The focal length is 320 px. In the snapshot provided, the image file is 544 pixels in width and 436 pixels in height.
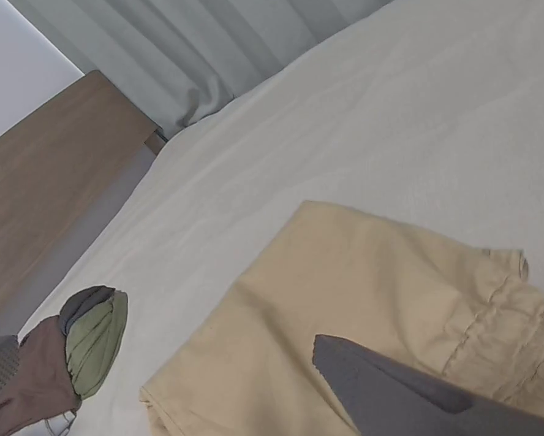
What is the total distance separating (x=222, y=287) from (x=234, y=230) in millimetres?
104

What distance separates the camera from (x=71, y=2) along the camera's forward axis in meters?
0.89

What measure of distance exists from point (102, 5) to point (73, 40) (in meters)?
0.21

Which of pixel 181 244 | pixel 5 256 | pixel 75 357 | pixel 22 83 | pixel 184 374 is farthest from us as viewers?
pixel 22 83

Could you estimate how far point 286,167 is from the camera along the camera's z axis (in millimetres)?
502

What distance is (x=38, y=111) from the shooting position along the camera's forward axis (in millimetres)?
890

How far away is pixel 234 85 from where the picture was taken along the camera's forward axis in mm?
1111

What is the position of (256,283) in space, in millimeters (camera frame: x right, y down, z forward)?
(-12, 60, 299)

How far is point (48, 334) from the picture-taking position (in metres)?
0.45

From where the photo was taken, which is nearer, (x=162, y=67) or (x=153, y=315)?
(x=153, y=315)

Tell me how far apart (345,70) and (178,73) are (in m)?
0.71

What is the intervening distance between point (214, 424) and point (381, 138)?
353 mm

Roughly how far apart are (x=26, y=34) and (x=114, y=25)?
451 mm

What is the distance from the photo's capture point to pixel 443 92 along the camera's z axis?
0.38 meters

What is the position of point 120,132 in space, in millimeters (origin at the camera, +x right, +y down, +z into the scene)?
(-594, -344, 1146)

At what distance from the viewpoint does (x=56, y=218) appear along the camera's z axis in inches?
34.39

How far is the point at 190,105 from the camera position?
46.38 inches

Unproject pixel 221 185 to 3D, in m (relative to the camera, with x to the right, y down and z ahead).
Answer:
(-0.096, -0.062, 0.611)

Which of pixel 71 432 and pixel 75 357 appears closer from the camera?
pixel 71 432

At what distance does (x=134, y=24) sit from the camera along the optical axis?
3.172 feet

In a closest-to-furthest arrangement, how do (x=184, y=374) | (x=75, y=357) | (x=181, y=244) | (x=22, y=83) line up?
1. (x=184, y=374)
2. (x=75, y=357)
3. (x=181, y=244)
4. (x=22, y=83)

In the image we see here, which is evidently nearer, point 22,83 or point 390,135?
point 390,135

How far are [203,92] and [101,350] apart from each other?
3.355 feet
